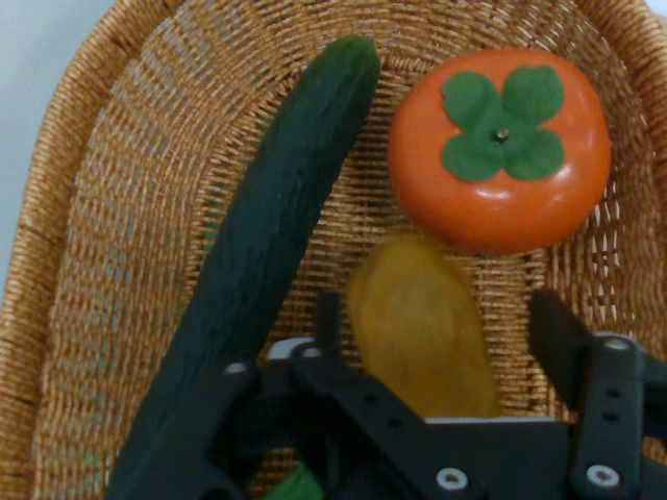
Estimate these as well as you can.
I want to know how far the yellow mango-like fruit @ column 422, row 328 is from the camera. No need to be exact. Estimated at 26 cm.
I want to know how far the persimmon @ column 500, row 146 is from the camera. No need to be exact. Estimated at 25 cm.
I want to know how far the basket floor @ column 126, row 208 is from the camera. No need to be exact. Estimated at 32 cm.
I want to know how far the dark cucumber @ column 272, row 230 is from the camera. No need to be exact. Estimated at 27 cm.
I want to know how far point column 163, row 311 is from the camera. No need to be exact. Estimated at 31 cm.
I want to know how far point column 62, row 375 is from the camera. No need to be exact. Estimated at 28 cm.
